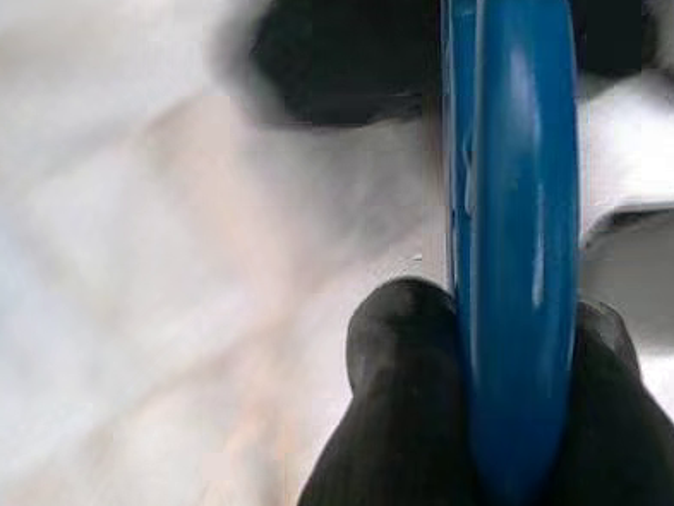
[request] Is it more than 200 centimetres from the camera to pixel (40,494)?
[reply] No.
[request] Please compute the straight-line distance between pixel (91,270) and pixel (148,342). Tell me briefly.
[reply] My estimate is 10.0 centimetres.
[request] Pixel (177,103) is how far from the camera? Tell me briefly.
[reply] 78.5 centimetres or so.
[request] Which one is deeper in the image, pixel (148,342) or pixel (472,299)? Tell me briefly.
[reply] It's pixel (148,342).
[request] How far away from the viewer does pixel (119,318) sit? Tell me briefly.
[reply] Approximately 79.2 centimetres.
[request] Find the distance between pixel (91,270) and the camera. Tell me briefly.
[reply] Close to 80.0 centimetres.
